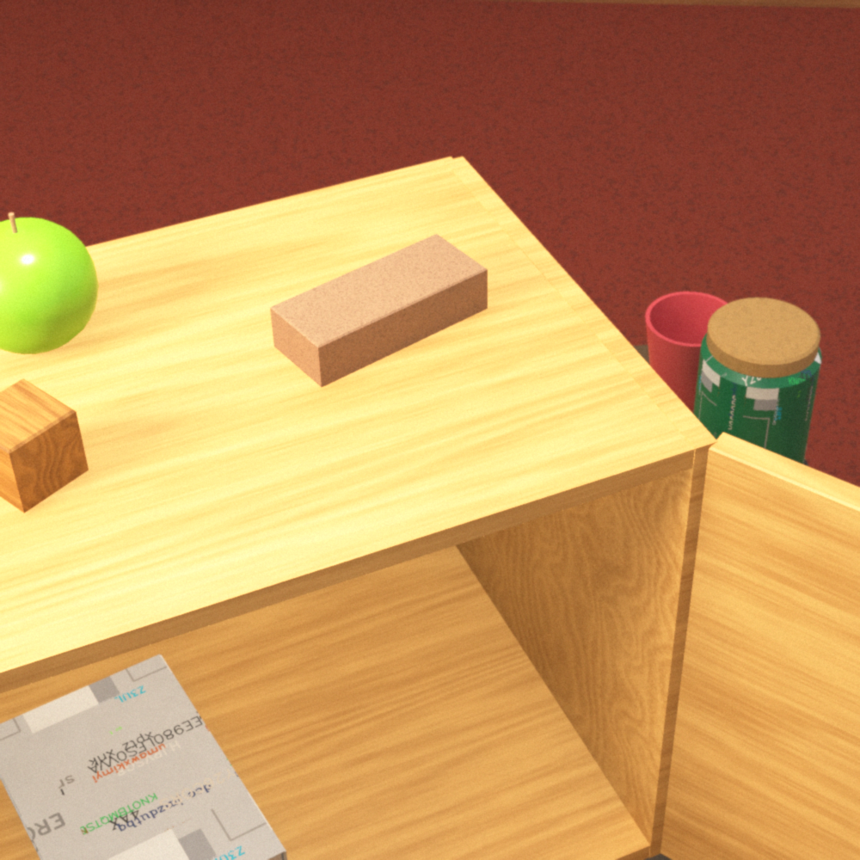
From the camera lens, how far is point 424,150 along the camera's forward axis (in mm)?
3051

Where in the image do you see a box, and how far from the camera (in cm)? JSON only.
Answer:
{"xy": [378, 309], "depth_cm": 77.0}

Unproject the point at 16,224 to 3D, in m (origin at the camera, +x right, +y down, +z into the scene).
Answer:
(-0.198, -0.098, 0.767)

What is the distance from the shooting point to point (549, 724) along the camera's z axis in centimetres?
99.1

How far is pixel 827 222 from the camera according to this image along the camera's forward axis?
9.286 ft

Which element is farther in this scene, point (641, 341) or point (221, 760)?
point (641, 341)

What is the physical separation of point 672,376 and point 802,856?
0.443 metres

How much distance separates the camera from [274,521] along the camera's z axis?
69.5 centimetres

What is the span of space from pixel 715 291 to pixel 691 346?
1.541 metres

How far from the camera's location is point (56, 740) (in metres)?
0.973

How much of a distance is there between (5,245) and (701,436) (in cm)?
33.7

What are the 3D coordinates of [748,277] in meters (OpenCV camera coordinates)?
(0.539, -0.258, 2.707)

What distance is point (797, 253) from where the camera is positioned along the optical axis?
2759 mm

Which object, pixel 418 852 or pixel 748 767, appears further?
pixel 418 852

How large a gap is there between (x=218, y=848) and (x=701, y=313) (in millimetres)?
564

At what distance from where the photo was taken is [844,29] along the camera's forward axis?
3391 millimetres

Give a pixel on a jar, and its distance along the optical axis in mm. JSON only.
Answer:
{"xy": [759, 375], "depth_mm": 1079}

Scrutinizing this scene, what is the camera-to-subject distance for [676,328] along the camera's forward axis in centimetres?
124.0

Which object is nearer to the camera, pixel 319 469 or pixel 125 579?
pixel 125 579
